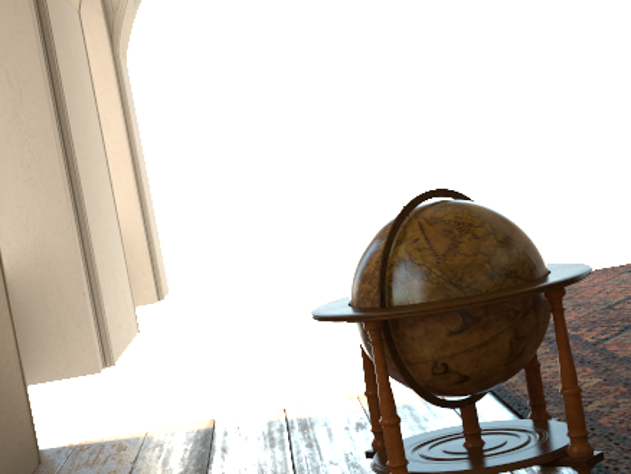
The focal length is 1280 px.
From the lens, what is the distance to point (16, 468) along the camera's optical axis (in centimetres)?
786

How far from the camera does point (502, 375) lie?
5.77m

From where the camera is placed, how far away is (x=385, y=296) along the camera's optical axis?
18.5 feet

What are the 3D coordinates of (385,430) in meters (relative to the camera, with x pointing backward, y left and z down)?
(-5.60, -0.30, 0.84)

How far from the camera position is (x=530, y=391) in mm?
6409

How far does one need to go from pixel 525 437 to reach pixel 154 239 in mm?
16082

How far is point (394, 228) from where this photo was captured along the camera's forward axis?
574 centimetres

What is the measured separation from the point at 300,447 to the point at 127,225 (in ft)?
43.9

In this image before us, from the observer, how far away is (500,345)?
5628 millimetres

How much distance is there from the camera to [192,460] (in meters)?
7.86

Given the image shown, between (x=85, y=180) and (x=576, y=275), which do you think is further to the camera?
(x=85, y=180)

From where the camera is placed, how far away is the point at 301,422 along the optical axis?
8527mm

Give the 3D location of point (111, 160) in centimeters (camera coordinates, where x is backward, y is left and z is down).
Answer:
(-2065, 332, -125)

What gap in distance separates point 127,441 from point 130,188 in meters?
12.2

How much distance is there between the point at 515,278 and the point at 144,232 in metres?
15.8

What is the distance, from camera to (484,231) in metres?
5.69

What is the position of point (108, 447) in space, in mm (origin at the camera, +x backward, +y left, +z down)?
(-8747, 1434, 1464)

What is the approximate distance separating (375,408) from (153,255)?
15097 millimetres

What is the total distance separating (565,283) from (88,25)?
16.1 metres
